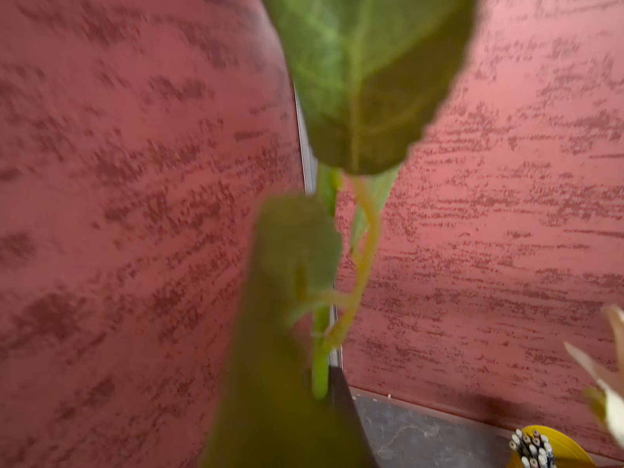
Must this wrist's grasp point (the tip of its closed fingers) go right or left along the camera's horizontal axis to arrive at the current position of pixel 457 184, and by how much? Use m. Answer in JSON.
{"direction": "right", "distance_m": 0.194}

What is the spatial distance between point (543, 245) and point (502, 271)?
6.0 centimetres

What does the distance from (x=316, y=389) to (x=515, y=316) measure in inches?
17.71

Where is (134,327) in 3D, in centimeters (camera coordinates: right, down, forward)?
(-11.2, 5.5, 17.0)

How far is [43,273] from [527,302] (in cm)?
52.0

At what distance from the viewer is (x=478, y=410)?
50.3 cm

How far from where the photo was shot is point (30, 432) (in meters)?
0.127

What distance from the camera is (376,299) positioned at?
483mm

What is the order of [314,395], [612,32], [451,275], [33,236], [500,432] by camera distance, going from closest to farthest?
[314,395] < [33,236] < [612,32] < [451,275] < [500,432]

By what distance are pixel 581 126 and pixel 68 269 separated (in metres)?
0.459

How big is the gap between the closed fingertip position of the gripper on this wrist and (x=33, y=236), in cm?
14.1

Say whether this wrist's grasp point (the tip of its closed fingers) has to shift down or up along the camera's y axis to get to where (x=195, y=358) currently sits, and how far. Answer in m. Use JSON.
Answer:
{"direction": "down", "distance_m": 0.046}

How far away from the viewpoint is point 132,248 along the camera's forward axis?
0.165 m

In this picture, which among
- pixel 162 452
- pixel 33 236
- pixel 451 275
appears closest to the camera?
pixel 33 236

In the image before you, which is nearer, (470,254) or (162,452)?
(162,452)

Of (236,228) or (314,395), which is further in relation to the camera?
(236,228)

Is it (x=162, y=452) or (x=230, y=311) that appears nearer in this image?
(x=162, y=452)

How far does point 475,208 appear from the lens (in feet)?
1.162

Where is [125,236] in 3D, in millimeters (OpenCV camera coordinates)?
(-111, 2, 161)

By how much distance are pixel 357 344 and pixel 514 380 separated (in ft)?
0.903

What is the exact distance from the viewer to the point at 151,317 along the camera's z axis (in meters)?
0.181

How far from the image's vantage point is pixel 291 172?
0.360m

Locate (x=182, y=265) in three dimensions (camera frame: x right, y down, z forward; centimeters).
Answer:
(-9.7, 2.2, 20.1)

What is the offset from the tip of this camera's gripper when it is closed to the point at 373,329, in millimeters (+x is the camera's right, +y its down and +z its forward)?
(118, 126, 420)

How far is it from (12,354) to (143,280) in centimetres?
6.2

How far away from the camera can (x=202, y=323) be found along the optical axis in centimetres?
22.4

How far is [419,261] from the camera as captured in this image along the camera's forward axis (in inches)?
16.49
